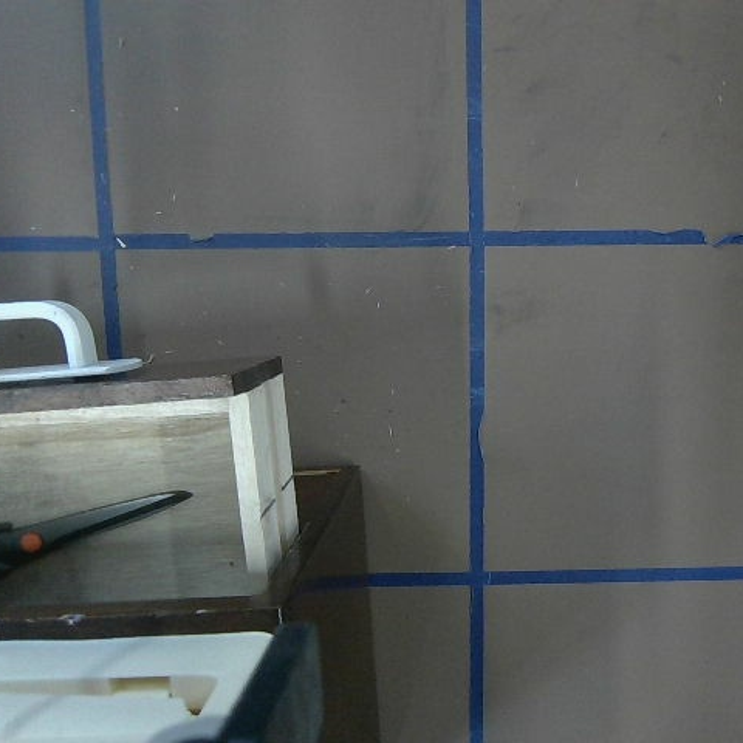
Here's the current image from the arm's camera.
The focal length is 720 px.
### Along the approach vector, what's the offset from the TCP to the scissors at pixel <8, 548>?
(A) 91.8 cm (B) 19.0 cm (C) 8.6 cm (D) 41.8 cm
B

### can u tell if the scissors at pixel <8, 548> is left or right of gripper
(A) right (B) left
B

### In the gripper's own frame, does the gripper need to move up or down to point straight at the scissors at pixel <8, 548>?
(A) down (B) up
A

